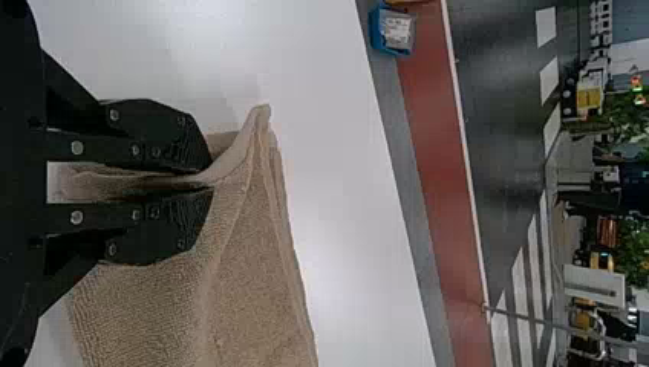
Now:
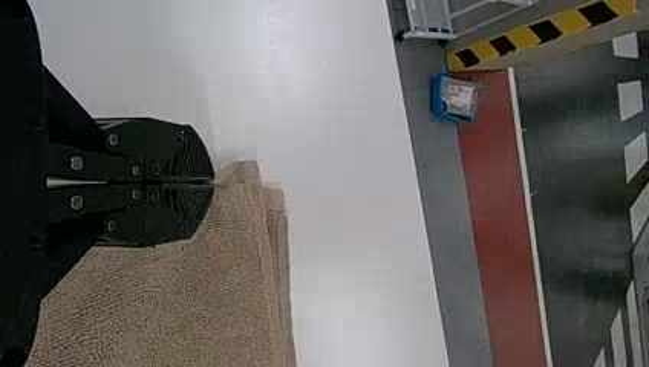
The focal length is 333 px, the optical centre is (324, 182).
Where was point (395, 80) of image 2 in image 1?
[353, 12]
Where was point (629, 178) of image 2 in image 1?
[544, 100]
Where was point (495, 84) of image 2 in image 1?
[430, 16]
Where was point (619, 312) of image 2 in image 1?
[533, 218]
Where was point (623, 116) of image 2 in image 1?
[540, 43]
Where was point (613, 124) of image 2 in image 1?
[531, 51]
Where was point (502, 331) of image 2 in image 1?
[443, 244]
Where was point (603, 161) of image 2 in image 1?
[523, 86]
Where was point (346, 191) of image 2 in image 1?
[322, 118]
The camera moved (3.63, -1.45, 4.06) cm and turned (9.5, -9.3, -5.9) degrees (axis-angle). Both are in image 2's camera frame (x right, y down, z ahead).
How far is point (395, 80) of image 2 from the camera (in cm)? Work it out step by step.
Match in image 1: (353, 12)
Lens distortion: small
Without the rotation = (353, 12) rotated by (-9.5, 9.3, 5.9) degrees = (419, 79)
Disparity in x = 419 - 395 = 24 px
Pixels from centre = 419 - 324 = 95 px
Depth = (focal length × move right - pixels from centre × move ahead) / disparity = (333 × 3.63 - 95 × 4.06) / 24 = (1208.79 - 385.7) / 24 = 823.09 / 24 = 34.3 cm
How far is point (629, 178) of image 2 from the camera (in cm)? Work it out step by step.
Match in image 1: (544, 100)
Lens distortion: small
Without the rotation = (544, 100) rotated by (-9.5, 9.3, 5.9) degrees = (631, 178)
Disparity in x = 631 - 629 = 2 px, too small to triangulate
Depth by eye ≈ 500.4 cm
